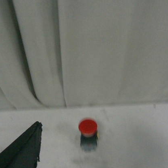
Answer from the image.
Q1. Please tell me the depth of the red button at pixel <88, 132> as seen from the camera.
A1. 30.9 cm

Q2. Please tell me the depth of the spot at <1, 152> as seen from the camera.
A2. 7.3 cm

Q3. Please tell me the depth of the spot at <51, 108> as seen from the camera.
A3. 45.2 cm

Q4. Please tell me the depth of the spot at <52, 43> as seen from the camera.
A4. 29.5 cm

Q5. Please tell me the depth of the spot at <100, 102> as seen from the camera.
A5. 43.2 cm

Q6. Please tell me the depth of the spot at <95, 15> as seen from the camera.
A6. 26.1 cm

